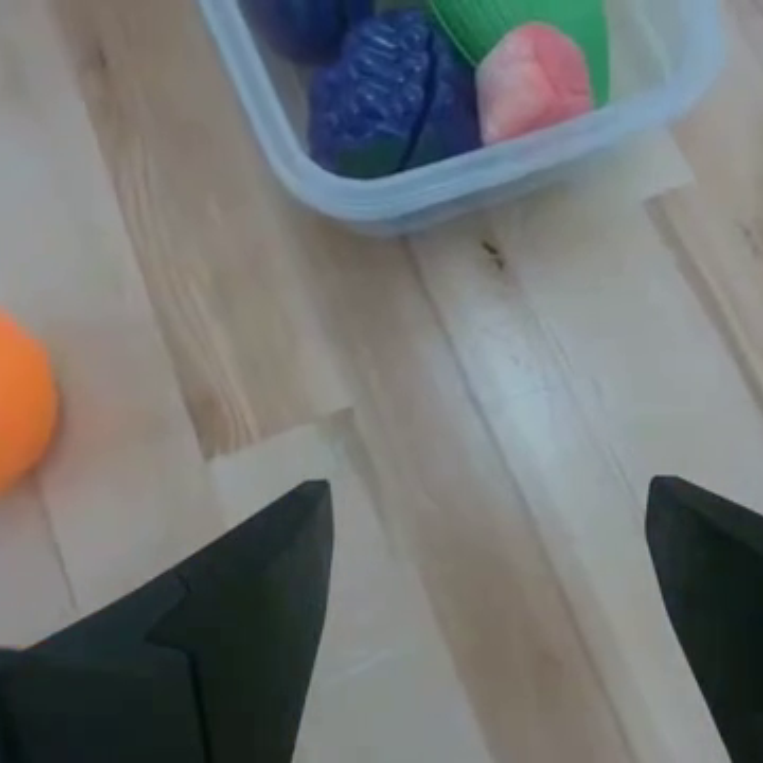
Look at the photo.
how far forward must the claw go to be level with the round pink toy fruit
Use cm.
8.5

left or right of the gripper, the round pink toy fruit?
right

